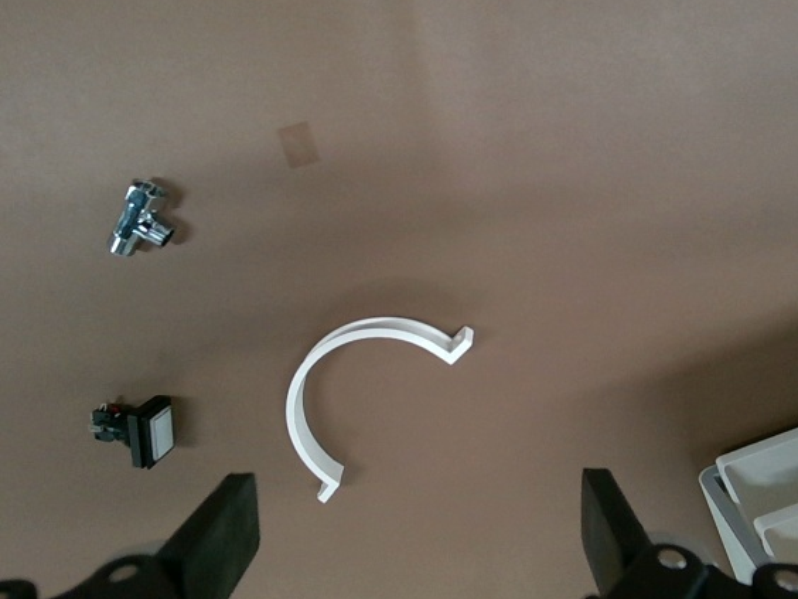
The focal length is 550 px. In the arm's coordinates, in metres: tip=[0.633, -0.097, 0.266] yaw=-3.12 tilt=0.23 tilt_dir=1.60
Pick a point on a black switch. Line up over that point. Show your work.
Black switch: pixel (136, 432)
Where the gripper would land: (442, 243)
Offset right in the image ~ -0.248 m
Offset up in the image ~ -0.144 m
Image right, in the arm's axes = (cos(yaw), sin(yaw)) = (cos(-3.12), sin(-3.12)) = (-1.000, -0.022)
Image up, in the arm's axes = (-sin(yaw), cos(yaw)) = (0.022, -1.000)
Move = offset right * image right + offset up * image up = -0.248 * (-1.000, -0.022) + (-0.144) * (0.022, -1.000) = (0.245, 0.149) m
Goal = tip + move = (0.633, -0.097) + (0.245, 0.149) = (0.878, 0.052) m
Distance to move = sqrt(0.245**2 + 0.149**2) = 0.287 m
Lined up before moving (within 0.02 m)? 0.287 >= 0.02, so no
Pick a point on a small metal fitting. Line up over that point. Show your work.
Small metal fitting: pixel (139, 215)
Where the gripper would land: (442, 243)
Offset right in the image ~ -0.222 m
Offset up in the image ~ 0.028 m
Image right, in the arm's axes = (cos(yaw), sin(yaw)) = (cos(-3.12), sin(-3.12)) = (-1.000, -0.022)
Image up, in the arm's axes = (-sin(yaw), cos(yaw)) = (0.022, -1.000)
Move = offset right * image right + offset up * image up = -0.222 * (-1.000, -0.022) + 0.028 * (0.022, -1.000) = (0.223, -0.023) m
Goal = tip + move = (0.633, -0.097) + (0.223, -0.023) = (0.856, -0.120) m
Distance to move = sqrt(0.223**2 + (-0.023)**2) = 0.224 m
Lined up before moving (within 0.02 m)? 0.224 >= 0.02, so no
